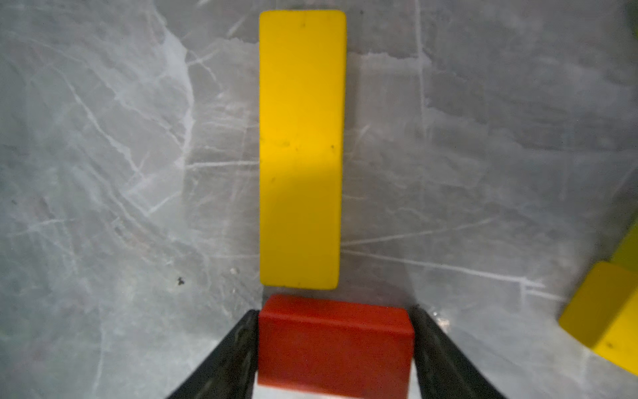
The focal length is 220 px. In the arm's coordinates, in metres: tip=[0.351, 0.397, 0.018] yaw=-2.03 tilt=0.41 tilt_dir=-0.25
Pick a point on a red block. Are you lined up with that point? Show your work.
Red block: at (335, 345)
Spot straight below the gripper: (326, 323)
Offset right in the image ≈ 0.004 m
Offset up in the image ≈ -0.001 m
Image right, in the arm's axes = (cos(yaw), sin(yaw)) = (cos(-2.03), sin(-2.03)) = (-0.443, -0.896)
Image up, in the arm's axes = (-sin(yaw), cos(yaw)) = (0.896, -0.443)
Move = offset right * image right + offset up * image up = 0.004 * (-0.443, -0.896) + (-0.001) * (0.896, -0.443) = (-0.003, -0.003) m
Target = tip + move = (0.351, 0.397) + (-0.003, -0.003) = (0.348, 0.394) m
Distance to move = sqrt((-0.003)^2 + (-0.003)^2) = 0.004 m
Lined up (within 0.02 m)? 0.004 < 0.02, so yes
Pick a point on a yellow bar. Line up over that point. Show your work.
Yellow bar: at (300, 149)
Spot straight below the gripper: (326, 323)
Offset right in the image ≈ -0.008 m
Offset up in the image ≈ 0.066 m
Image right, in the arm's axes = (cos(yaw), sin(yaw)) = (cos(-2.03), sin(-2.03)) = (-0.443, -0.896)
Image up, in the arm's axes = (-sin(yaw), cos(yaw)) = (0.896, -0.443)
Move = offset right * image right + offset up * image up = -0.008 * (-0.443, -0.896) + 0.066 * (0.896, -0.443) = (0.063, -0.022) m
Target = tip + move = (0.351, 0.397) + (0.063, -0.022) = (0.414, 0.375) m
Distance to move = sqrt(0.063^2 + (-0.022)^2) = 0.067 m
Lined up before the move (within 0.02 m)? 0.067 >= 0.02, so no
